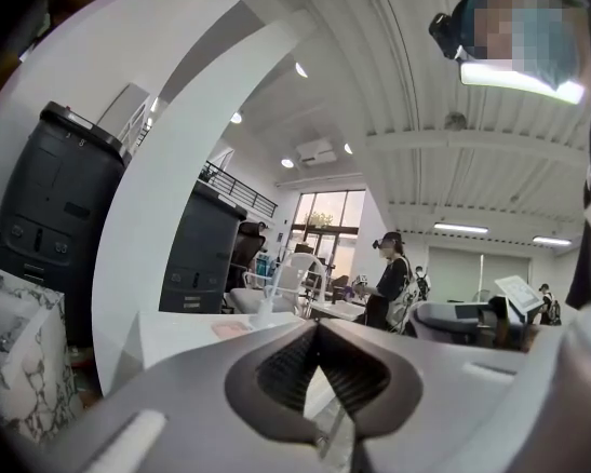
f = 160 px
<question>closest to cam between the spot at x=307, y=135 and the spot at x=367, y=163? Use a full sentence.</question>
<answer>Of the spot at x=367, y=163 and the spot at x=307, y=135, the one nearer the lens is the spot at x=367, y=163.</answer>
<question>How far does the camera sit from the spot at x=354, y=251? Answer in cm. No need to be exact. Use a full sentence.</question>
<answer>The depth of the spot at x=354, y=251 is 533 centimeters.</answer>
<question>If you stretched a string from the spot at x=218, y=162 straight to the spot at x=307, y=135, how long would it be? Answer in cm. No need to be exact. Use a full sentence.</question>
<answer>distance from the spot at x=218, y=162 to the spot at x=307, y=135 is roughly 332 centimeters</answer>
